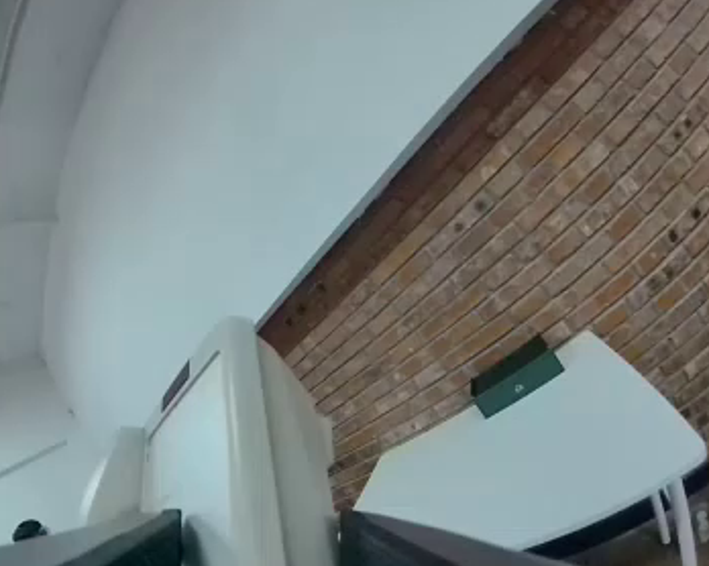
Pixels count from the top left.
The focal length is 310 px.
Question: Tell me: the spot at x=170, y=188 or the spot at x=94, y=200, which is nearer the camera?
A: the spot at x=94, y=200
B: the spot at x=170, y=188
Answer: B

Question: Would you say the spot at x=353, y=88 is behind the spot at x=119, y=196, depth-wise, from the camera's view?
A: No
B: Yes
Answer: A

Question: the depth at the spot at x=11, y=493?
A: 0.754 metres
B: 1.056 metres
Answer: B

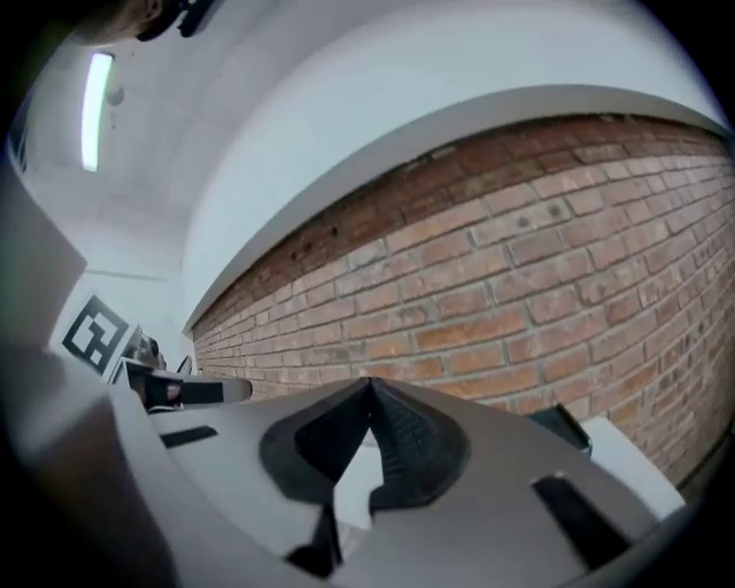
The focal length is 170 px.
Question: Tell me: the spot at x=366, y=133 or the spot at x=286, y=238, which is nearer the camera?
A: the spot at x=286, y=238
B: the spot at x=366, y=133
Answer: B

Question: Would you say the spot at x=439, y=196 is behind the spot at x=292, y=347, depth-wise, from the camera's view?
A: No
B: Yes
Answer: A

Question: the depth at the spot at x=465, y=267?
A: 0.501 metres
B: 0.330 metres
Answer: B

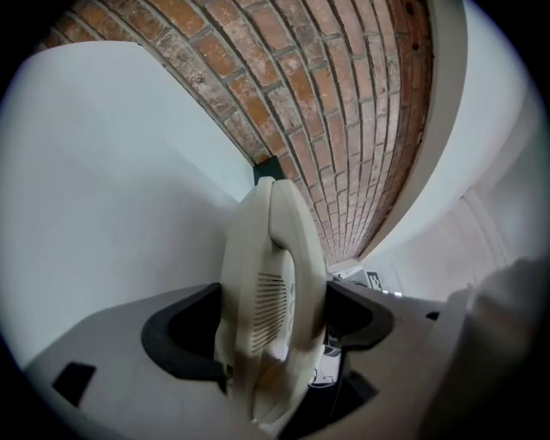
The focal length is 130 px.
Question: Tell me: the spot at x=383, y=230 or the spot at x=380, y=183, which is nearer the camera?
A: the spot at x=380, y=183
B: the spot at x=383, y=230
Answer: A

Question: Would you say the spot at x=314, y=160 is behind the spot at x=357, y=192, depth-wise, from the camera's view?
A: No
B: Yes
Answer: A

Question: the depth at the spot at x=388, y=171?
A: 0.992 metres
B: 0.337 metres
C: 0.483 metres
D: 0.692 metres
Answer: C

